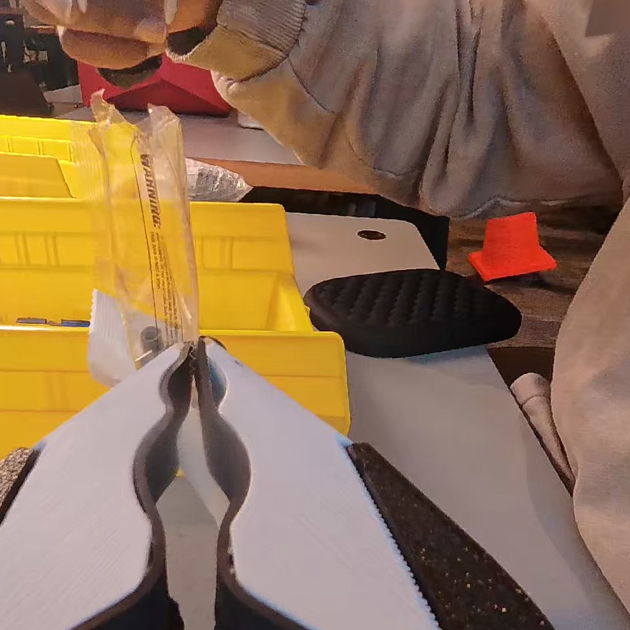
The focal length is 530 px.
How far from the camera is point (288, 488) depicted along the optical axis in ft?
0.279

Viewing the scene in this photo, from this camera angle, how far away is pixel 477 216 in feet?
1.539

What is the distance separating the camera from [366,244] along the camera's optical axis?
69.2 centimetres

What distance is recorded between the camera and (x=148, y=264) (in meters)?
0.142

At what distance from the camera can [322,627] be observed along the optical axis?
0.205ft

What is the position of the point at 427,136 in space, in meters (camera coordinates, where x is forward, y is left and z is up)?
(0.419, -0.069, 0.117)

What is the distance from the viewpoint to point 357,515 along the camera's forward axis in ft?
0.268

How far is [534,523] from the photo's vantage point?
0.997 ft

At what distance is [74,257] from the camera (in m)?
0.405

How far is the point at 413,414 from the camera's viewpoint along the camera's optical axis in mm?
381
